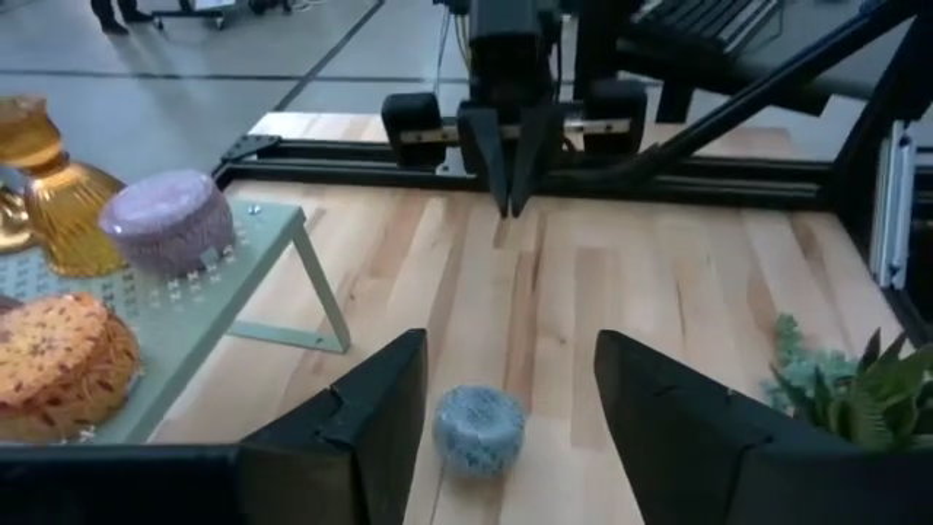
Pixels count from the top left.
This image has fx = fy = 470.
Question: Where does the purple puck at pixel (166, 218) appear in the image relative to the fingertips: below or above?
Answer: The purple puck at pixel (166, 218) appears above the fingertips in the image.

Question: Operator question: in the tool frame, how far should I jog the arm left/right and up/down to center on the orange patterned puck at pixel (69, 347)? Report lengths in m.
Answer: You'd move 0.176 m to the left and 0.042 m down.

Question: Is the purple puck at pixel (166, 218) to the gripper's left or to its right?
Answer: That's left.

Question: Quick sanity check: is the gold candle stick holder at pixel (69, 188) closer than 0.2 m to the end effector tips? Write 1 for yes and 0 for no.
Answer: 0

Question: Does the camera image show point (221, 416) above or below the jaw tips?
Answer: In the camera image, point (221, 416) is below the jaw tips.

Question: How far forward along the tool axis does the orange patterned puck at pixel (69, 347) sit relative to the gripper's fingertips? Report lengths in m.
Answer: Roughly 0.072 m.

